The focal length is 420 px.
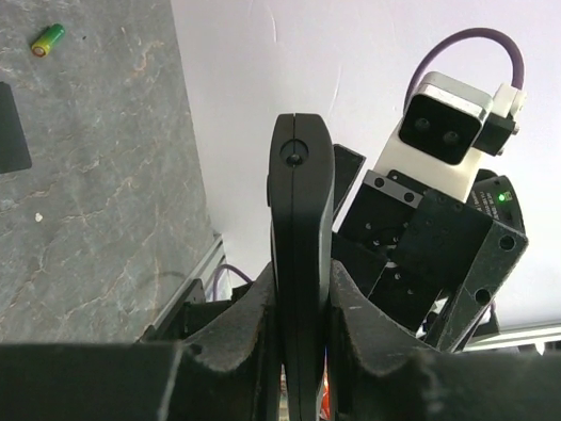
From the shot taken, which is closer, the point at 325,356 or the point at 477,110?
the point at 325,356

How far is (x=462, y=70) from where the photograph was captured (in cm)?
74.0

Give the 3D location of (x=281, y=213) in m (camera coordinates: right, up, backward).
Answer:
(0.000, -0.001, -0.086)

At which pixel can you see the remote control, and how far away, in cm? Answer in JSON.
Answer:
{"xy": [301, 215], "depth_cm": 8.6}

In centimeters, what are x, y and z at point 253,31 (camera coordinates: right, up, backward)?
(-4.7, 31.5, -74.2)

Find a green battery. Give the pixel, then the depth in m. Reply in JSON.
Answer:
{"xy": [48, 38], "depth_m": 0.334}

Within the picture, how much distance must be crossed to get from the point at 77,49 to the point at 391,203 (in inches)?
12.60

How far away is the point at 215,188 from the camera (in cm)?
80.4

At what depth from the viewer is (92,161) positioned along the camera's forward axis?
0.390 metres

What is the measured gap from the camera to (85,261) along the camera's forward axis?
35.7 centimetres

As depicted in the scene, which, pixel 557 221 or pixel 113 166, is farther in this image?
pixel 557 221

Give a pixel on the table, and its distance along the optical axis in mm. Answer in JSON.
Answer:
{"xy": [80, 237], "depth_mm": 355}

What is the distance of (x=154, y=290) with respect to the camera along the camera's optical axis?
0.486m

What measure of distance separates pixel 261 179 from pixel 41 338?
1.788ft

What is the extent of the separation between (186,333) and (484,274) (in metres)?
0.405

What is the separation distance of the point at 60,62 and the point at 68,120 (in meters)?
0.049

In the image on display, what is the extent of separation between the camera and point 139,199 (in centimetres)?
48.0

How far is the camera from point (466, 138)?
0.228 metres

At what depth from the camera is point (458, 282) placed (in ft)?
0.770

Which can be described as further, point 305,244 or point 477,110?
point 477,110
